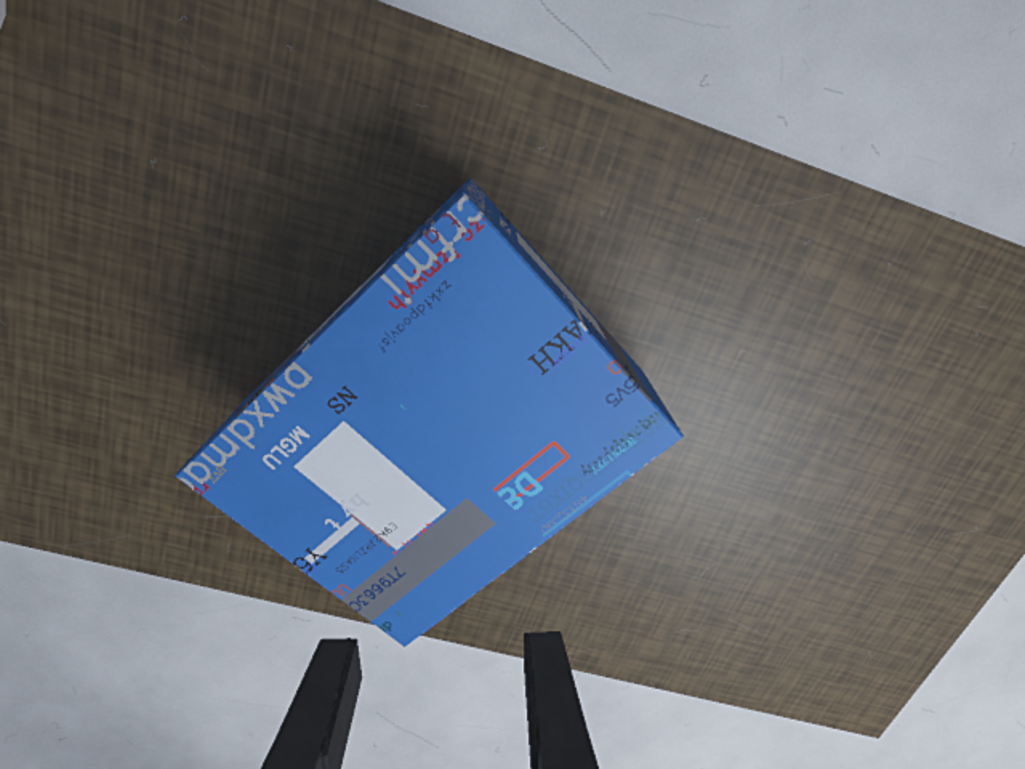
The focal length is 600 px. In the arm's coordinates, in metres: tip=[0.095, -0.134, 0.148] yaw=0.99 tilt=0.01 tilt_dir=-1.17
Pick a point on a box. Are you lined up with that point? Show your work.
Box: pixel (434, 425)
Going straight down, the gripper lands at: (462, 447)
Gap right in the picture ≈ -0.009 m
Gap up in the picture ≈ 0.008 m
Picture right, in the arm's axes = (cos(yaw), sin(yaw)) = (cos(0.99), sin(0.99)) = (0.549, 0.836)
Picture up, in the arm's axes = (-sin(yaw), cos(yaw)) = (-0.836, 0.549)
Move = gap right × picture right + gap up × picture up = -0.009 × (0.549, 0.836) + 0.008 × (-0.836, 0.549) = (-0.012, -0.003) m
Target = tip + move = (0.095, -0.134) + (-0.012, -0.003) = (0.083, -0.137) m
Length of the move = √((-0.012)² + (-0.003)²) = 0.012 m
Lined up (within 0.02 m)? 0.012 < 0.02, so yes
